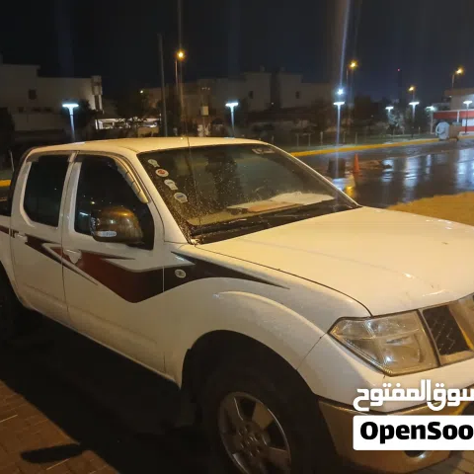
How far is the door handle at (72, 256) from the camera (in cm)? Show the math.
Opposite edges: (63, 256), (82, 256)
Physical size ≈ 11.8 cm
Size in the image = 82 − 63 = 19 px
Focal length ≈ 490 px
Distance = focal length × physical size / size in the image = 490 × 11.8 / 19 = 304.3 cm
